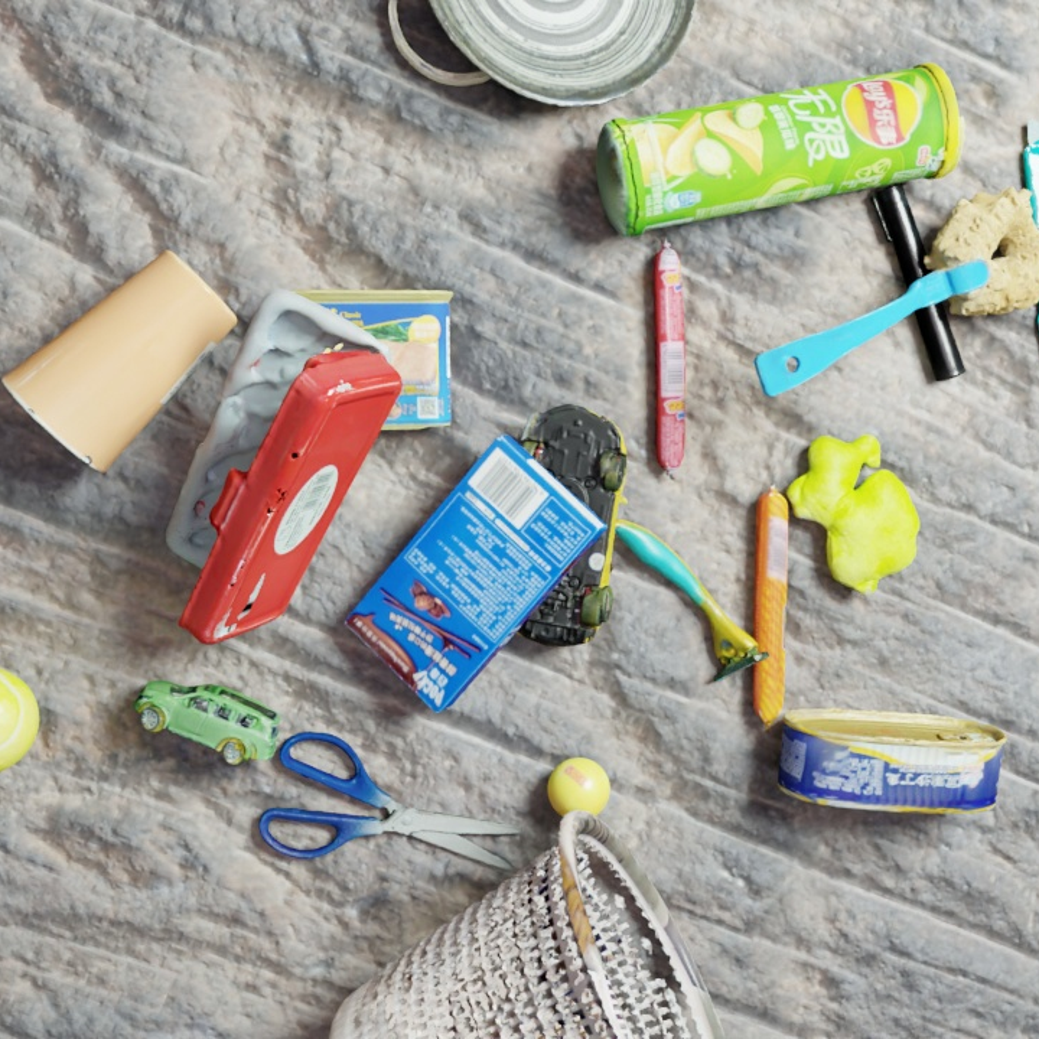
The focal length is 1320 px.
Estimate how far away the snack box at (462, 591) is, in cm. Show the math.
Opposite edges: (556, 477), (386, 665)
True size ~ 15.6 cm
Size in the image = sqrt((556 - 386)**2 + (665 - 477)**2) = 253 px
Depth = focal length * true size / size in the image = 1320 * 15.6 / 253 = 81.4 cm
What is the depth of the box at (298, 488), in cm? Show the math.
Opposite edges: (345, 319), (189, 631)
True size ~ 20.2 cm
Size in the image = sqrt((345 - 189)**2 + (631 - 319)**2) = 349 px
Depth = focal length * true size / size in the image = 1320 * 20.2 / 349 = 76.4 cm
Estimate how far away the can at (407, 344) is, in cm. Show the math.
Opposite edges: (299, 292), (452, 292)
True size ~ 9.4 cm
Size in the image = 452 - 299 = 153 px
Depth = focal length * true size / size in the image = 1320 * 9.4 / 153 = 81.1 cm
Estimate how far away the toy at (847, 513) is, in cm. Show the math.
Opposite edges: (813, 439), (896, 573)
True size ~ 10.3 cm
Size in the image = sqrt((896 - 813)**2 + (573 - 439)**2) = 158 px
Depth = focal length * true size / size in the image = 1320 * 10.3 / 158 = 86.1 cm
